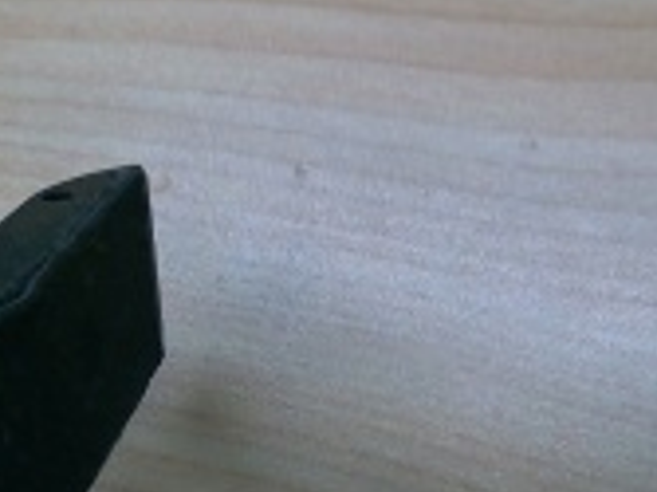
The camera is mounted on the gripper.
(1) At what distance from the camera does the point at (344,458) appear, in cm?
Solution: I'd say 10.6 cm.
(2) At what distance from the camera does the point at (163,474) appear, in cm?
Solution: I'd say 10.8 cm.
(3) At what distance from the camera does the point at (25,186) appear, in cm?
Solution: I'd say 12.8 cm.
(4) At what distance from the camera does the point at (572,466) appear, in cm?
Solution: I'd say 10.2 cm.
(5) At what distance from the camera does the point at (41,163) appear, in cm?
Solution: I'd say 12.9 cm.
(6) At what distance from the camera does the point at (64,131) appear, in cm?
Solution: I'd say 13.1 cm.
